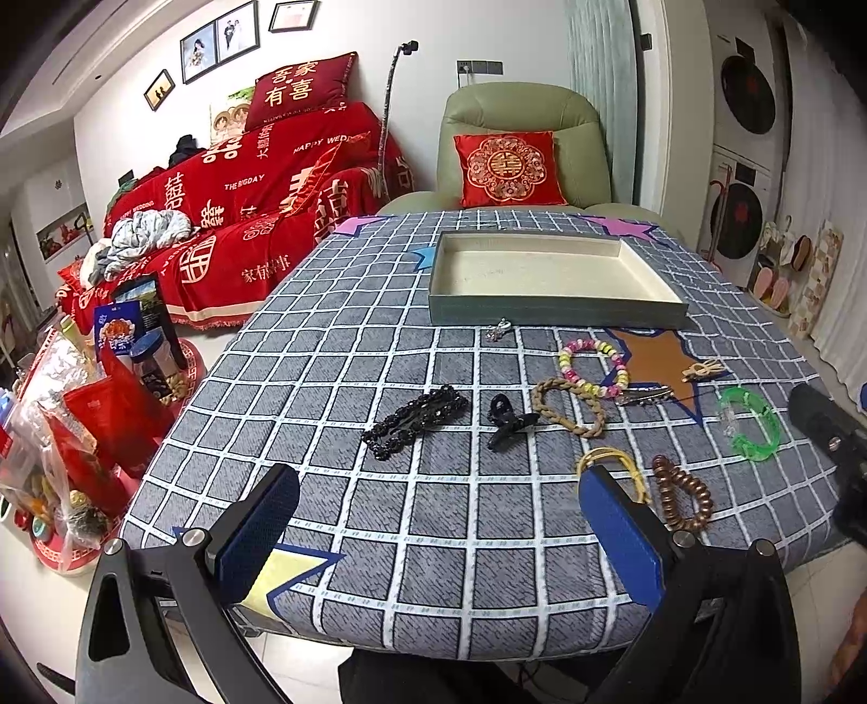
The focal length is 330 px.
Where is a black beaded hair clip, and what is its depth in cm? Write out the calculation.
Pixel: (444, 404)
Edge pixels: (369, 448), (458, 394)
Span in pixels = sqrt((458 - 369)^2 + (448 - 394)^2) = 104 px
Actual span ≈ 8.0 cm
Distance = focal length * actual span / span in pixels = 330 * 8.0 / 104 = 25.4 cm
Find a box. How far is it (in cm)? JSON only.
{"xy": [519, 277], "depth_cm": 41.1}
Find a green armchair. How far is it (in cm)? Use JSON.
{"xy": [486, 108], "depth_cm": 116.8}
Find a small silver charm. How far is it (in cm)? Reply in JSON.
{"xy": [495, 333], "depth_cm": 32.1}
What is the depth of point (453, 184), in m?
1.283
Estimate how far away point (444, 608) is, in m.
0.143
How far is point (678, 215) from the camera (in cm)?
109.9
